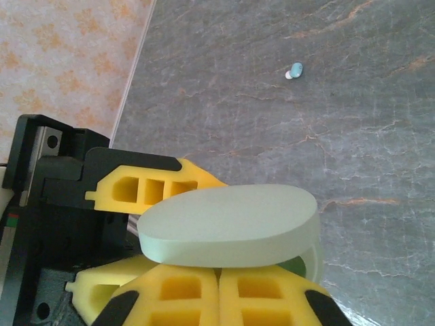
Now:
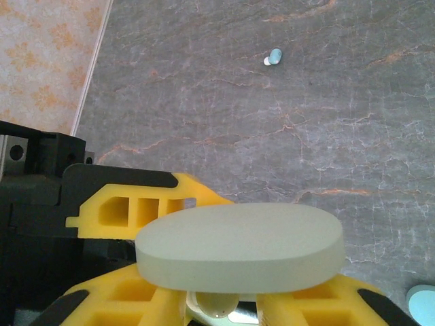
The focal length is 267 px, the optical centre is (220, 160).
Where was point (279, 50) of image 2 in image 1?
[299, 64]
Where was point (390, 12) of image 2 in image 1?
[411, 21]
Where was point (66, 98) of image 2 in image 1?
[103, 118]
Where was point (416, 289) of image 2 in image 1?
out of view
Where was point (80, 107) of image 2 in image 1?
[115, 126]
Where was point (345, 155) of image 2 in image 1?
[370, 163]
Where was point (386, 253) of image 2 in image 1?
[421, 267]
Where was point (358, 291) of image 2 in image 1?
on the gripper
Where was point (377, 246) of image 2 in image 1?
[410, 259]
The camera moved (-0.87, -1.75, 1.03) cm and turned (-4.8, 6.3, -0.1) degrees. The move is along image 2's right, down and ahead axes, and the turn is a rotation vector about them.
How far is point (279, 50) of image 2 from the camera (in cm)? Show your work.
In image 1: (299, 64)
Lens distortion: small
Without the rotation = (299, 64) rotated by (4.8, -6.3, 0.1) degrees = (270, 41)
Parallax in x = 270 - 279 = -9 px, too small to triangulate
Estimated depth ≈ 37.4 cm
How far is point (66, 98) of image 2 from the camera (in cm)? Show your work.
In image 1: (103, 118)
Lens distortion: small
Without the rotation = (103, 118) rotated by (4.8, -6.3, 0.1) degrees = (64, 91)
Parallax in y = 91 - 98 = -7 px, too small to triangulate
Estimated depth ≈ 63.7 cm
